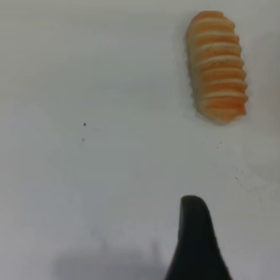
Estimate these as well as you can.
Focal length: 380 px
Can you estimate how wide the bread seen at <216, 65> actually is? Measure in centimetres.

6.5

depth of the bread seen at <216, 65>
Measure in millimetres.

448

